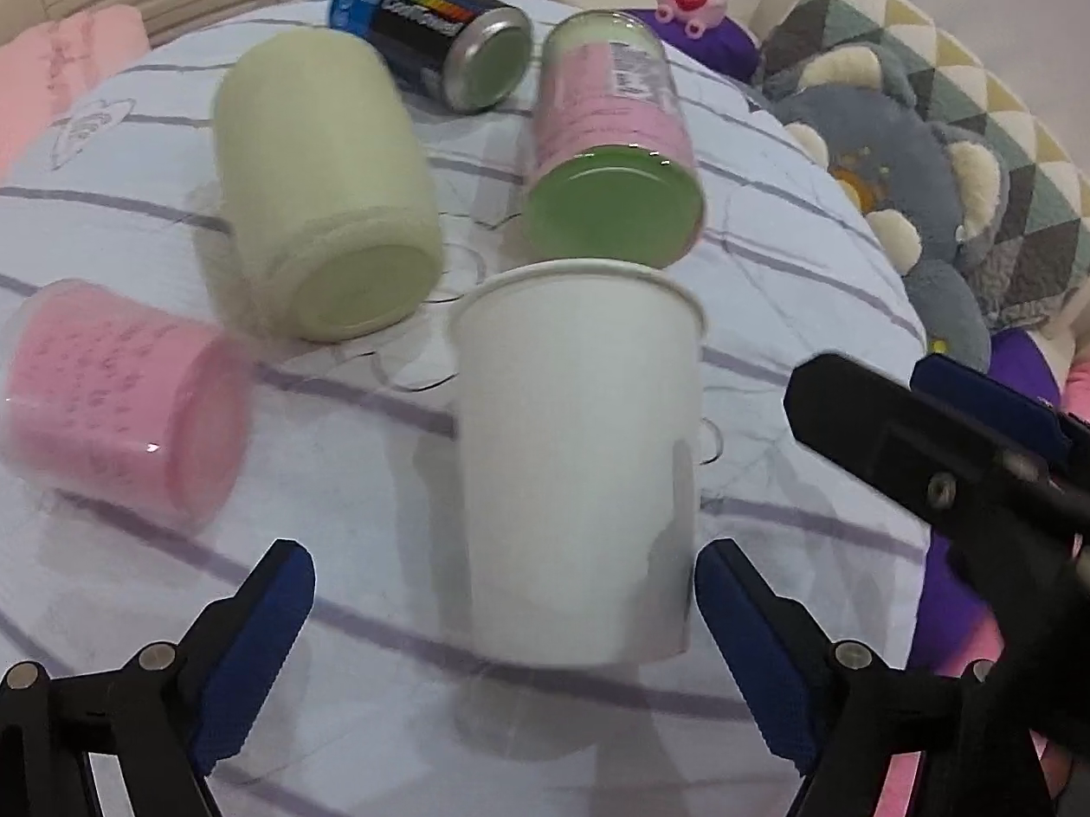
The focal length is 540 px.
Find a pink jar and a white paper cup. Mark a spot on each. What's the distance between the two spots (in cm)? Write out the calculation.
Pink jar: pixel (115, 398), depth ≈ 10.8 cm
White paper cup: pixel (577, 379), depth ≈ 11.2 cm
Difference across the image ≈ 11.2 cm
Depth difference = 11.2 − 10.8 = 0.4 cm
Distance = √(difference across the image² + depth difference²) = √(11.2² + 0.4²) = 11.2 cm
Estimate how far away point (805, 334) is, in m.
0.207
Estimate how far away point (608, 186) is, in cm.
16.5
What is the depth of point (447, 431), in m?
0.170
